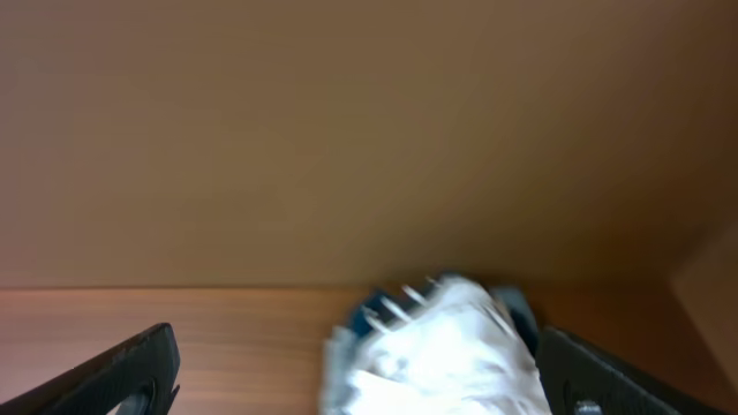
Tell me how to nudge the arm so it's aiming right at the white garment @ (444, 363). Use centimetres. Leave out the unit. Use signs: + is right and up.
(+7.8, -22.8)
